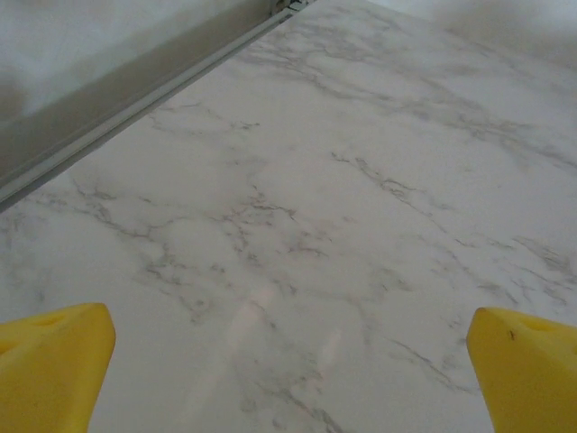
[request] dist the surface at 15,216 to the surface at 49,124?
[reply] 4.4 in
[request] If I'm looking through this camera, how far away is the surface at 453,189?
[reply] 10.3 in
[request] How far does the surface at 344,280 lie from the point of view of this shot?
[reply] 7.9 in
[request] what depth is the surface at 352,187 at
[reply] 9.9 in
[request] Measure the surface at 352,187 to the surface at 413,297, straight line.
[reply] 3.4 in
[request] The surface at 49,124 is how far from the camera?
[reply] 11.0 in
